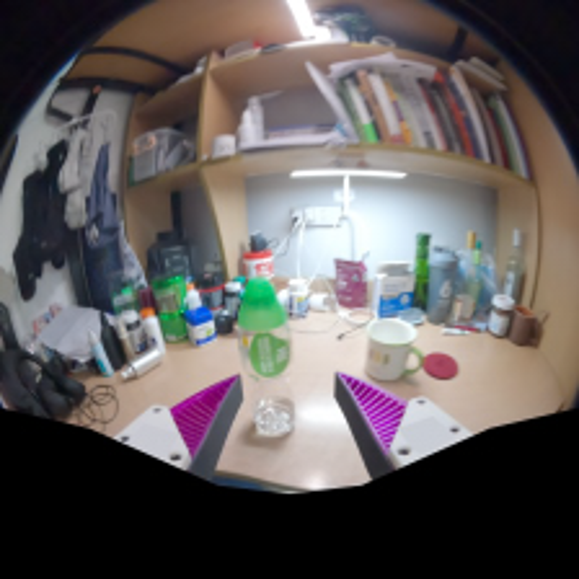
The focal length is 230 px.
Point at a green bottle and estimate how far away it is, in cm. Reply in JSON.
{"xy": [264, 337], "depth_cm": 22.6}
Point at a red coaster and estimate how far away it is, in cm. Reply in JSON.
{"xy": [440, 365], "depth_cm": 37.9}
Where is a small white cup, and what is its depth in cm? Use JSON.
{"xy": [389, 350], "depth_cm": 35.0}
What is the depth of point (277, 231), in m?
0.894
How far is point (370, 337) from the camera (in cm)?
37.8
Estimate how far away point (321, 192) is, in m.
0.809
